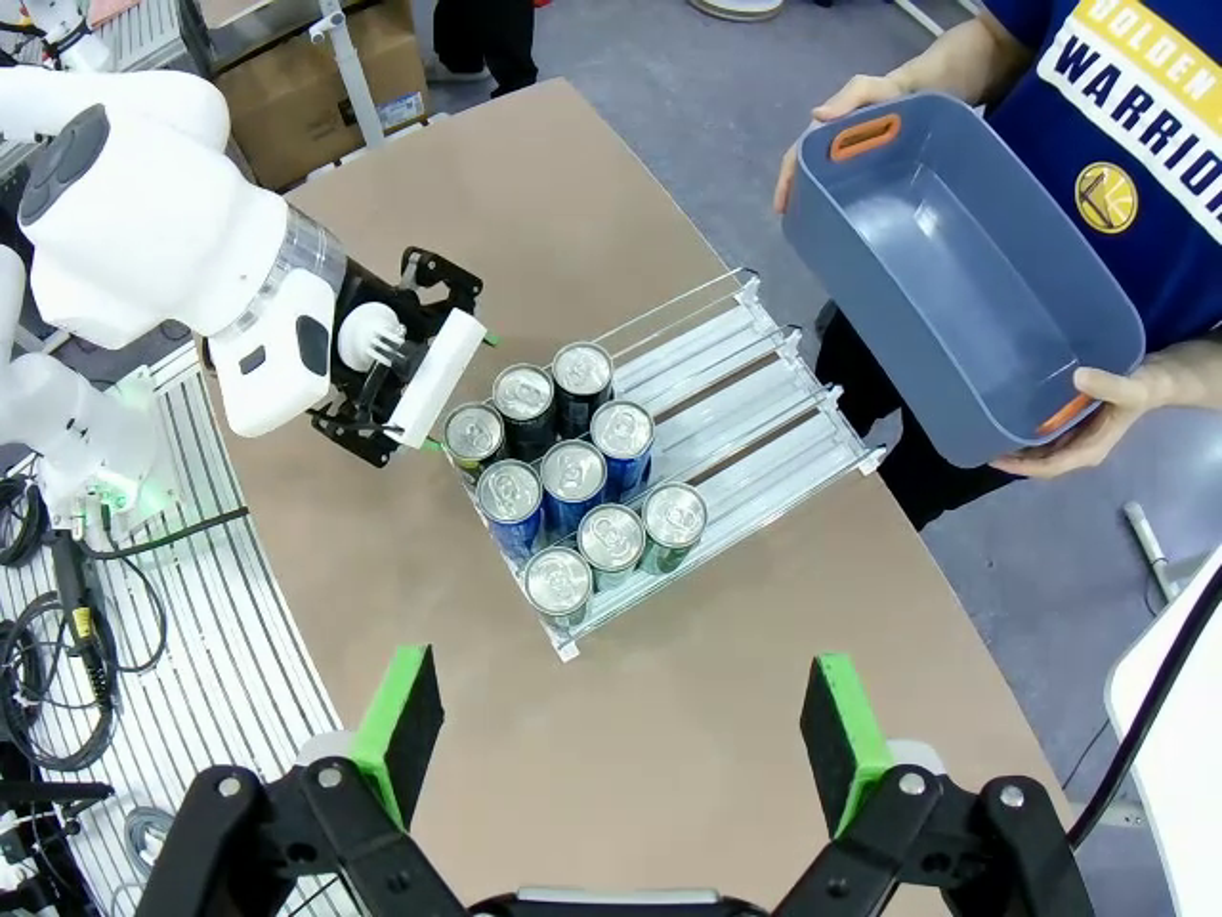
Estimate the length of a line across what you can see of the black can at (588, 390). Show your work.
True span ~ 4.7 cm
Edges: (556, 390), (611, 390)
Span in pixels = 611 - 556 = 55 px
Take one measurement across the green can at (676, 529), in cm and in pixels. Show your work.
True span ~ 4.4 cm
Edges: (645, 528), (702, 530)
Span in pixels = sqrt((702 - 645)**2 + (530 - 528)**2) = 57 px
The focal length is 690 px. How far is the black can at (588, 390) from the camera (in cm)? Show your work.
Distance = focal length * true span / span in pixels = 690 * 4.7 / 55 = 59.0 cm
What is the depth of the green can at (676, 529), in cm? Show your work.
Distance = focal length * true span / span in pixels = 690 * 4.4 / 57 = 53.3 cm
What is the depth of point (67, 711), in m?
0.688
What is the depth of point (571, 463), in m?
0.534
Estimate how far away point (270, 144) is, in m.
1.651
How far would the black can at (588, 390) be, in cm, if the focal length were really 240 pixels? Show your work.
Distance = focal length * true span / span in pixels = 240 * 4.7 / 55 = 20.5 cm
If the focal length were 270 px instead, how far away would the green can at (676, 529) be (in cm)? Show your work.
Distance = focal length * true span / span in pixels = 270 * 4.4 / 57 = 20.8 cm
